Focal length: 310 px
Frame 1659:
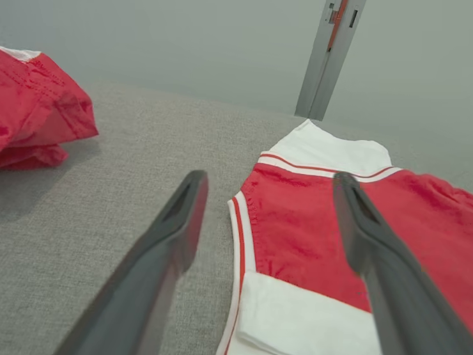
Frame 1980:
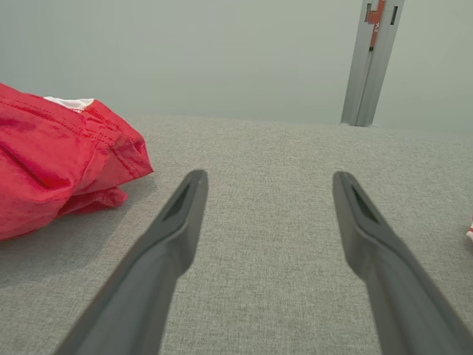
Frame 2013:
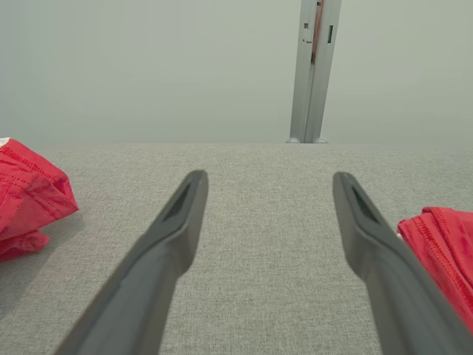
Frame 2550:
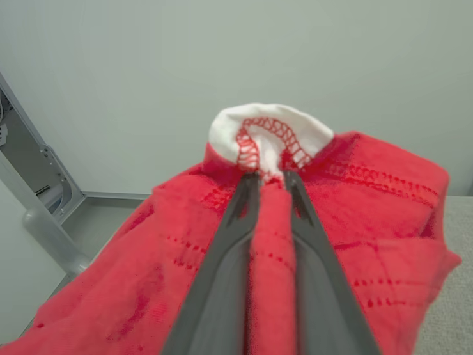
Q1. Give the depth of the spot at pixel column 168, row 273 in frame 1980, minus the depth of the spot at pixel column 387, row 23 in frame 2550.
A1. -349 millimetres

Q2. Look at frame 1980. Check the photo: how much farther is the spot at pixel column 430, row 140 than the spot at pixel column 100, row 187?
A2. 144 millimetres

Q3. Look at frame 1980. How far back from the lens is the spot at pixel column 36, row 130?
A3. 229 millimetres

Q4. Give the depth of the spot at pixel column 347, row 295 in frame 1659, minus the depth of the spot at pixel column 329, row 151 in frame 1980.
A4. -153 millimetres

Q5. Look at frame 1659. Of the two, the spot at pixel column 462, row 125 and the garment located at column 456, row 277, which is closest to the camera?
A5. the garment located at column 456, row 277

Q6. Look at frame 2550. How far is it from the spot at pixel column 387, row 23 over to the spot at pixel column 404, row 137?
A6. 204 millimetres

